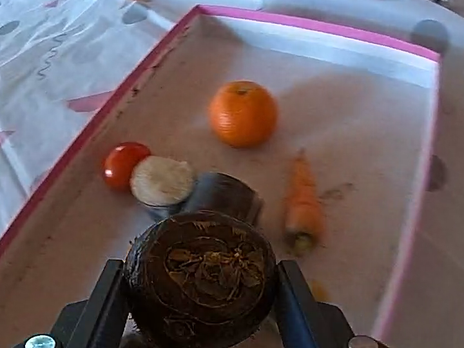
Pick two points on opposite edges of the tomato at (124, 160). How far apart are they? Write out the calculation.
True size ≈ 2.9 cm
Opposite edges: (109, 186), (136, 142)
Apparent size = √((136 − 109)² + (186 − 142)²) = 52 px
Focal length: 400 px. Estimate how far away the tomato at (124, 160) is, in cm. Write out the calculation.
Depth = focal length × true size / apparent size = 400 × 2.9 / 52 = 22.3 cm
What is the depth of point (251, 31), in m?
0.287
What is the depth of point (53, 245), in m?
0.221
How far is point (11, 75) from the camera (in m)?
0.349
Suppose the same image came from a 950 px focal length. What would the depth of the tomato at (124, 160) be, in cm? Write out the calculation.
Depth = focal length × true size / apparent size = 950 × 2.9 / 52 = 53.0 cm
